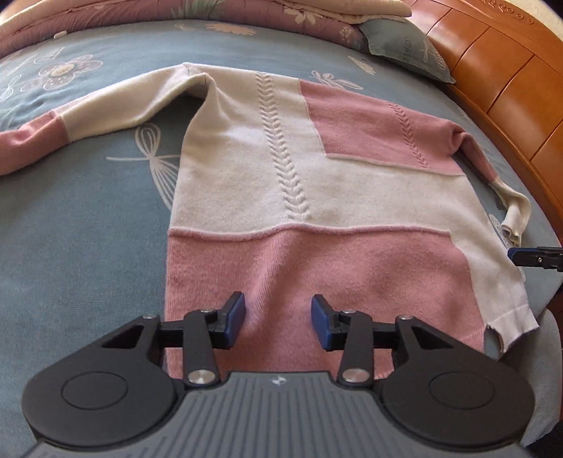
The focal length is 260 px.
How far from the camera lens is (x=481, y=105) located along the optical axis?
695 millimetres

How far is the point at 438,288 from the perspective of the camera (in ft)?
0.691

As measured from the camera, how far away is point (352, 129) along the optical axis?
320 millimetres

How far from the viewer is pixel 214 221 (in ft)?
0.611

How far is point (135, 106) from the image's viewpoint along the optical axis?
8.69 inches

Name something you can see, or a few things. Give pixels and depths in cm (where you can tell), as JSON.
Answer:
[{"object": "folded floral quilt", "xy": [246, 11]}, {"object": "wooden headboard", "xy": [499, 84]}, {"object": "grey-green pillow", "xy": [404, 46], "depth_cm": 68.1}]

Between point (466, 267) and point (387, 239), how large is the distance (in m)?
0.121

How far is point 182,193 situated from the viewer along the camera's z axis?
0.190m

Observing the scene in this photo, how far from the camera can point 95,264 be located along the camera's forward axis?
0.148 m

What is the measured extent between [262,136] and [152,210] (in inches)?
5.66

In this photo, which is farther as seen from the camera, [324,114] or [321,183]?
[324,114]

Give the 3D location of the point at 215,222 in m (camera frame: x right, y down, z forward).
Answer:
(-0.046, -0.011, 0.186)

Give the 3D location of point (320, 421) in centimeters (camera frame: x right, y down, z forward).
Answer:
(0.9, 3.9, 4.6)

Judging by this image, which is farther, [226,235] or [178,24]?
[178,24]

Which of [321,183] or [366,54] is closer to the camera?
[321,183]

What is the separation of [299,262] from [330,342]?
0.090 meters

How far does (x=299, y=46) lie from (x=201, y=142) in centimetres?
57.0

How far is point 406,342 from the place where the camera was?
2.99 inches
